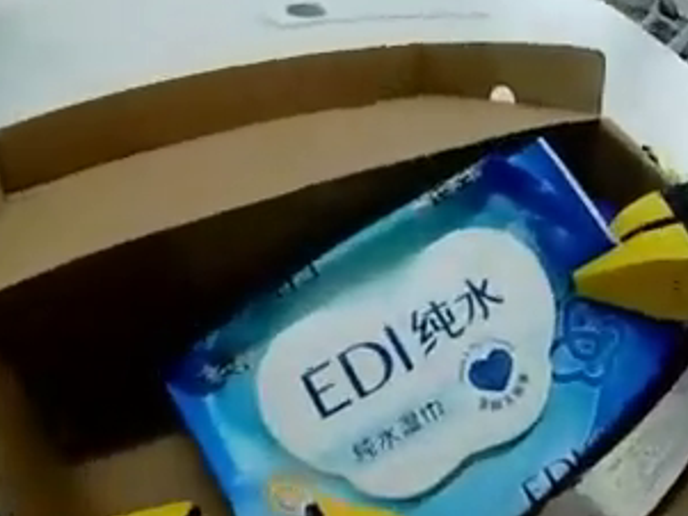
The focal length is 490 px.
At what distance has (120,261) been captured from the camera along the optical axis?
0.129 m

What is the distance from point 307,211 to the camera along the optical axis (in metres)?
0.157

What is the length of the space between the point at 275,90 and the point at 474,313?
19.7cm

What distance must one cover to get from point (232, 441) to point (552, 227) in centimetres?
13.3

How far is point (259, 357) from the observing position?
0.156m

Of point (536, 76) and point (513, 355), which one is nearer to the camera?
point (513, 355)

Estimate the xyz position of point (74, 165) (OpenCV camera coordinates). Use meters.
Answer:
(-0.149, -0.055, 0.238)

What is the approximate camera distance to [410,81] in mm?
333

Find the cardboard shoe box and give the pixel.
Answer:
(58,183)

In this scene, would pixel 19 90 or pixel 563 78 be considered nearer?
pixel 563 78

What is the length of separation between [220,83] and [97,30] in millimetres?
243

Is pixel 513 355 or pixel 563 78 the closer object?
pixel 513 355

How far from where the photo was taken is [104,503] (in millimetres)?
151

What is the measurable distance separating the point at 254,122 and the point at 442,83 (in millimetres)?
137

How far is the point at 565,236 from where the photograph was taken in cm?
16.1

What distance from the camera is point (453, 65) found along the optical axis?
31.1 centimetres

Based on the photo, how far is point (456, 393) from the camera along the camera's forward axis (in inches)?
5.86

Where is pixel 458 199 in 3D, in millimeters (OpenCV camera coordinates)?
(41, -21, 170)
